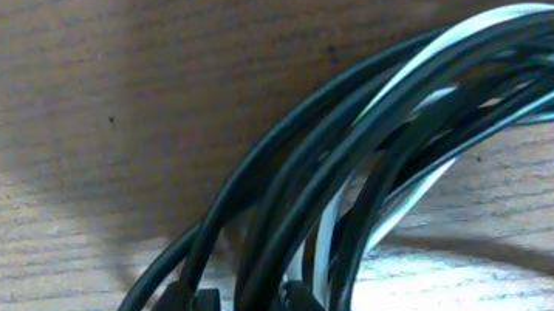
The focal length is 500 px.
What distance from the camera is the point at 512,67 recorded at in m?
0.10

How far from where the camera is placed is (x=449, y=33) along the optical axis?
101 mm

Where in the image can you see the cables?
[465, 59]

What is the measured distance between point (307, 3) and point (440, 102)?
0.03m

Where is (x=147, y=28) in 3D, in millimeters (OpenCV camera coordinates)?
(-28, -28, 107)

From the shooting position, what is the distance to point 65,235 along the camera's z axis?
0.12 m

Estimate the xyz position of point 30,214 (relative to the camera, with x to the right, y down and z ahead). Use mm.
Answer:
(-59, 14, 117)

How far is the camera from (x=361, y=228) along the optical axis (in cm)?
10.4

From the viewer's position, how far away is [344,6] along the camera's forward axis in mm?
106

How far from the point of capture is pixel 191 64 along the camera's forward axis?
109 mm

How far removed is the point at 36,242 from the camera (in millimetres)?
118

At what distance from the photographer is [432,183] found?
0.363ft

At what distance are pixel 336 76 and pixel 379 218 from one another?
1.26 inches

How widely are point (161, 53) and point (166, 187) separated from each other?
0.100ft

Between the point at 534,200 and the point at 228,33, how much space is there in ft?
0.25
